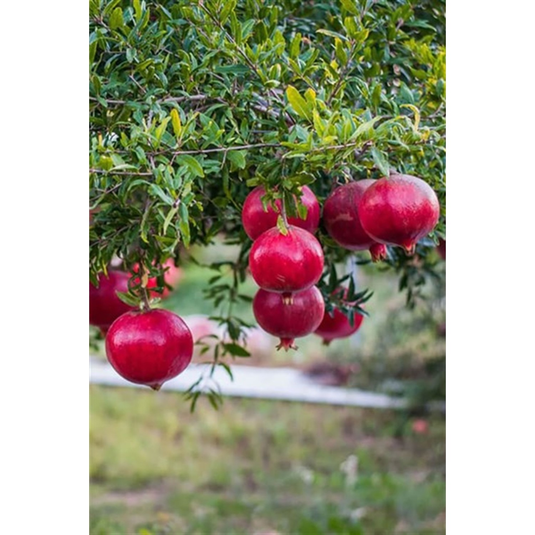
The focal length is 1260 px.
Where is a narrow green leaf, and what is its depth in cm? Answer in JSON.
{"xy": [298, 102], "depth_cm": 140.6}
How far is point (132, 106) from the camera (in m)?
1.474
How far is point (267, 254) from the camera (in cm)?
142.4
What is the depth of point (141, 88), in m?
1.511
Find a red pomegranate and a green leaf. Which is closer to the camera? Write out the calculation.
Red pomegranate: pixel (148, 346), depth: about 149.3 cm
Green leaf: pixel (184, 224), depth: about 132.4 cm
Compare the depths: 132.4 < 149.3
Answer: green leaf
